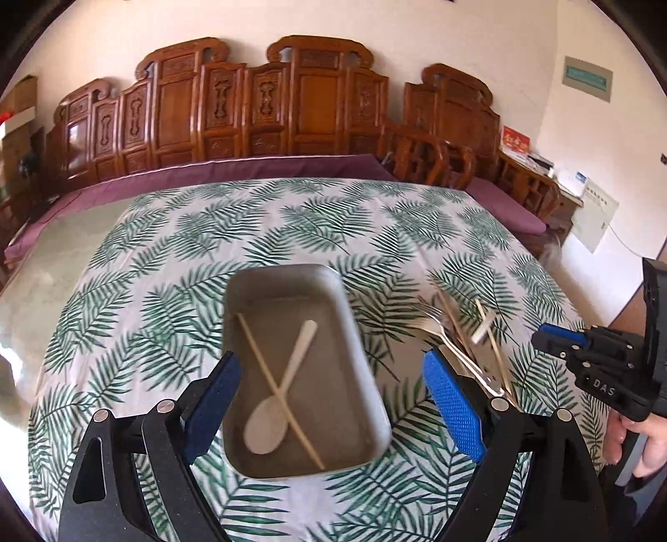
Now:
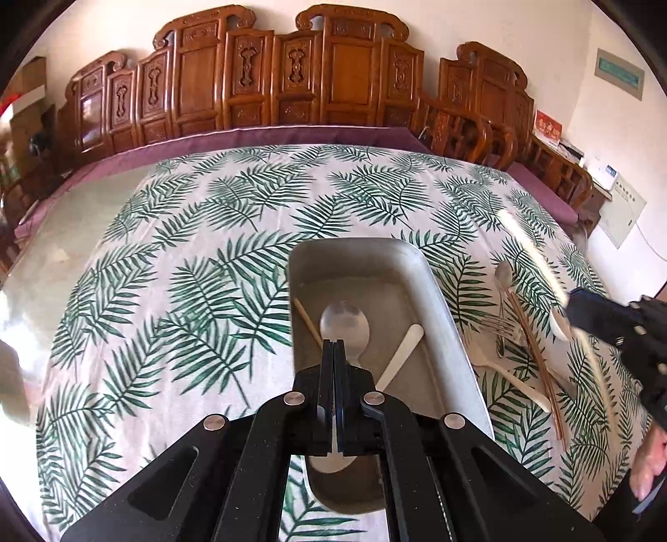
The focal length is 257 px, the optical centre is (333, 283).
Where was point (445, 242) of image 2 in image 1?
[380, 263]
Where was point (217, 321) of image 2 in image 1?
[177, 335]
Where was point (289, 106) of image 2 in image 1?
[260, 138]
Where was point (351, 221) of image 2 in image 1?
[293, 250]
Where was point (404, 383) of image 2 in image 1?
[323, 385]
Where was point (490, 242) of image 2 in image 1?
[429, 259]
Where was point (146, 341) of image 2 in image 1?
[123, 350]
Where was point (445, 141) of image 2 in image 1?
[406, 165]
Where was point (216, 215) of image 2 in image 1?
[182, 247]
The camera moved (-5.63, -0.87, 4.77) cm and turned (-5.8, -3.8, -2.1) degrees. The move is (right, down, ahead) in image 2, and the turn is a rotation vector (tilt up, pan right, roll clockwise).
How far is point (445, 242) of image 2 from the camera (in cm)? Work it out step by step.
Match in image 1: (380, 263)
Lens distortion: too large to triangulate
Depth by eye ≈ 32.7 cm
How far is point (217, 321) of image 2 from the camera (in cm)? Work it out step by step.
Match in image 1: (177, 335)
Lens distortion: too large to triangulate
Depth by eye ≈ 22.2 cm
